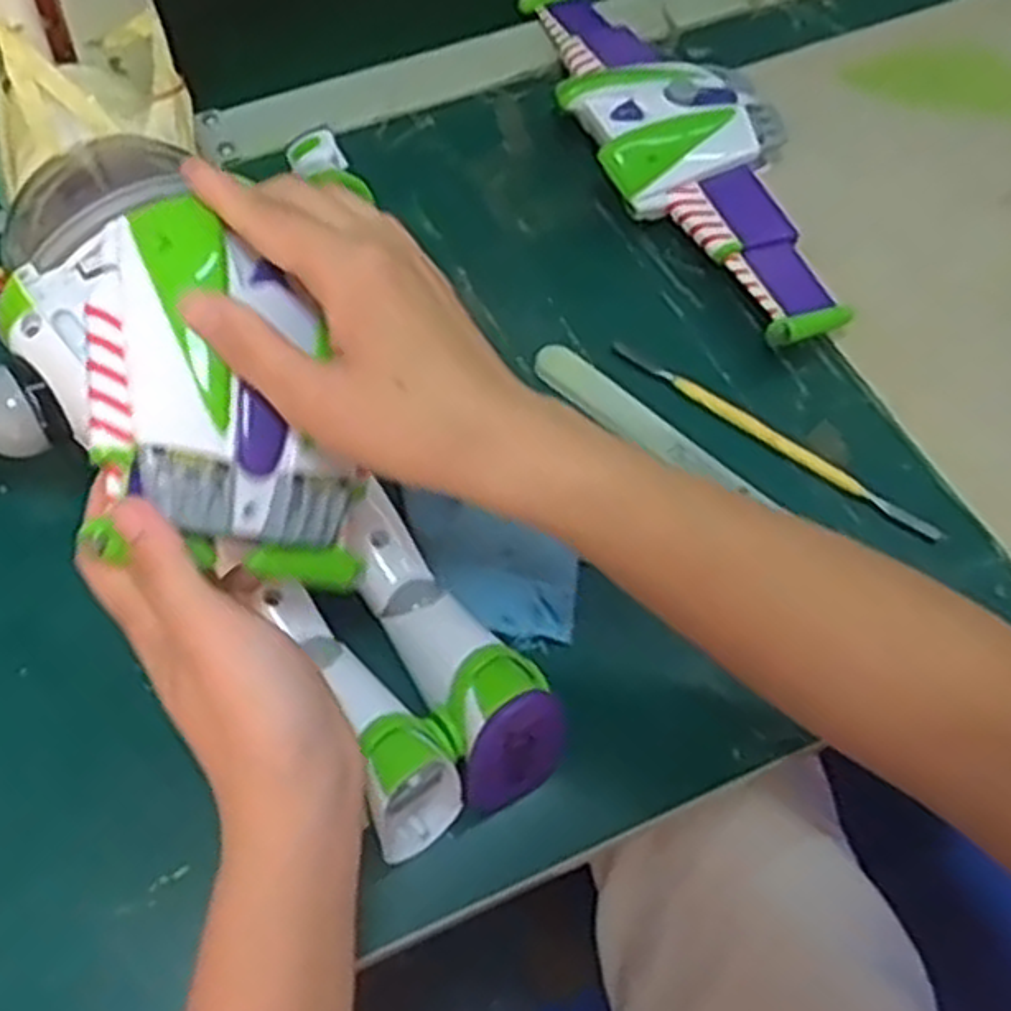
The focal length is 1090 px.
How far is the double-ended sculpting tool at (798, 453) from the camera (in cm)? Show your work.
Edges: (613, 345), (942, 539)
Actual size across the view ≈ 17.9 cm
Size in the image = √((942 − 613)² + (539 − 345)²) = 382 px
Distance = focal length × actual size / size in the image = 1090 × 17.9 / 382 = 51.1 cm
